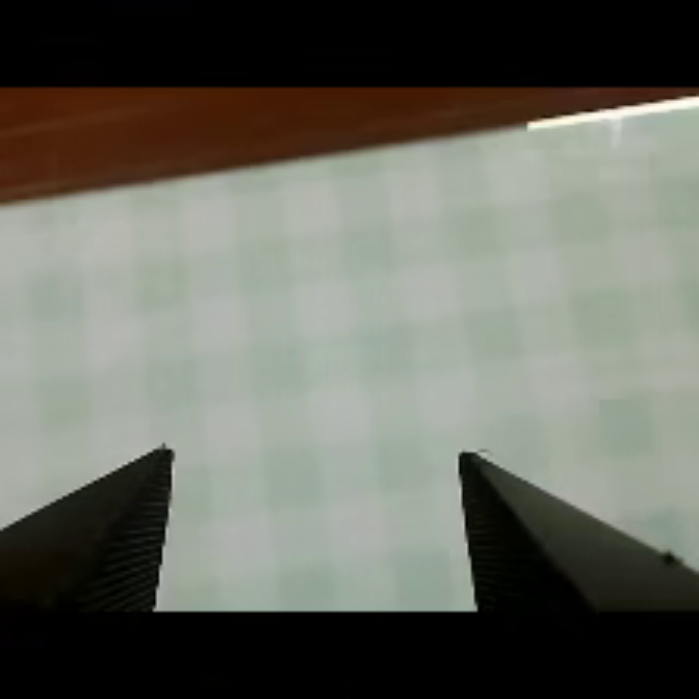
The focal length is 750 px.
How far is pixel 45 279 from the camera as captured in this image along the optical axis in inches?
21.42

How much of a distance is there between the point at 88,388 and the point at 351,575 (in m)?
0.22

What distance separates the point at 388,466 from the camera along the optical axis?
1.630 feet

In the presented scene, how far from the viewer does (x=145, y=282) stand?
53.9cm

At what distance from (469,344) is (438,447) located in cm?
7.6

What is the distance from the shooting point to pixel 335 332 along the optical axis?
0.52m

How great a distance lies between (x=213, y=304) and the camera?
1.747 feet

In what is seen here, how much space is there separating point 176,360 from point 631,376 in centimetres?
31.1

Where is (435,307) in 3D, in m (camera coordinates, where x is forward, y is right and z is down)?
(0.524, 0.076, -0.038)

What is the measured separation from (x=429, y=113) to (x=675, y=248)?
0.20 m

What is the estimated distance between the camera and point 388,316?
523mm

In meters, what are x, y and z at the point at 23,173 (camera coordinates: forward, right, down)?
(0.569, -0.230, -0.143)

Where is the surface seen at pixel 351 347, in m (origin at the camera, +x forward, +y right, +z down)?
(0.519, 0.018, -0.009)

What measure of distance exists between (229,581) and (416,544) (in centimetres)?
12.3

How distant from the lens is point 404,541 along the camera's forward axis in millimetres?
485

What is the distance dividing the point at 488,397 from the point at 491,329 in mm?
49

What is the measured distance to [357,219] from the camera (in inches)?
21.35

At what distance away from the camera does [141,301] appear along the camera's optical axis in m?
0.54
